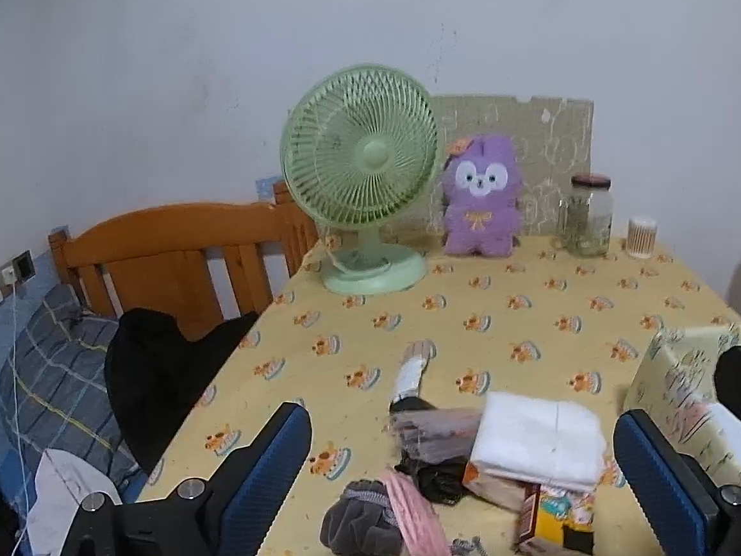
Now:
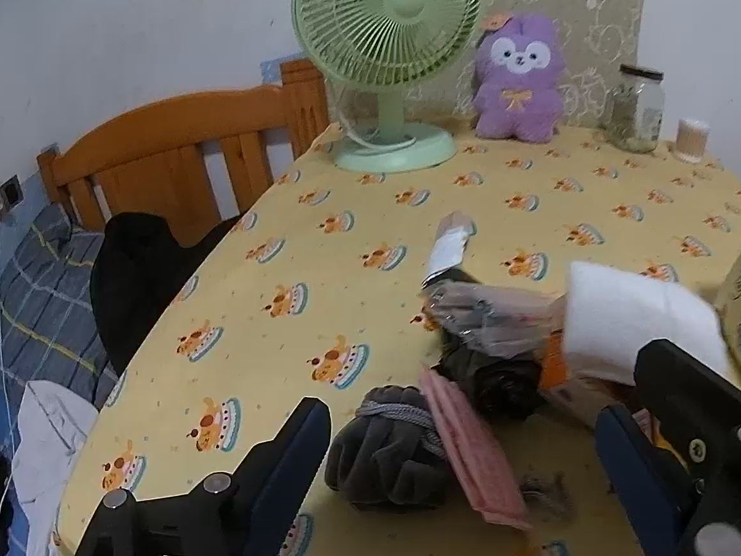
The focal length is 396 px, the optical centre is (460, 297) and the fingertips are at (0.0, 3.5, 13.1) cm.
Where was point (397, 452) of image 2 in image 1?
[365, 521]
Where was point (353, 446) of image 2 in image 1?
[338, 517]
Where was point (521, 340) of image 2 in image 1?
[450, 449]
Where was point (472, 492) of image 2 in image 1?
[411, 546]
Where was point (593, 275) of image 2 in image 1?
[500, 404]
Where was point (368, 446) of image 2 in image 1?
[347, 517]
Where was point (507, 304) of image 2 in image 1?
[439, 426]
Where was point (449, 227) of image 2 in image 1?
[411, 355]
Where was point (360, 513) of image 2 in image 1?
out of view
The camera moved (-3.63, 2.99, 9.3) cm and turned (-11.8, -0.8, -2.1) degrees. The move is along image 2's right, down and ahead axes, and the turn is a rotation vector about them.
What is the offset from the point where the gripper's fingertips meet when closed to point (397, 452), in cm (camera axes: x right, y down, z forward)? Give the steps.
In image 1: (365, 521)
Lens distortion: too large to triangulate
Estimated depth ≈ 15.4 cm
Right of the camera ≈ -2.6 cm
Down from the camera ≈ 6.4 cm
Offset = (right, down, depth) - fingertips = (-2.6, 6.4, 15.4) - (0.0, 3.5, 13.1) = (-2.6, 2.9, 2.3) cm
Would the fingertips close on that exact spot? no
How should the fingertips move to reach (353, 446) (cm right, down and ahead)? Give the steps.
In image 1: (338, 517)
Lens distortion: too large to triangulate
Estimated depth ≈ 16.0 cm
Right of the camera ≈ -4.7 cm
Down from the camera ≈ 6.5 cm
Offset = (right, down, depth) - fingertips = (-4.7, 6.5, 16.0) - (0.0, 3.5, 13.1) = (-4.7, 3.0, 2.9) cm
Would the fingertips close on that exact spot? no
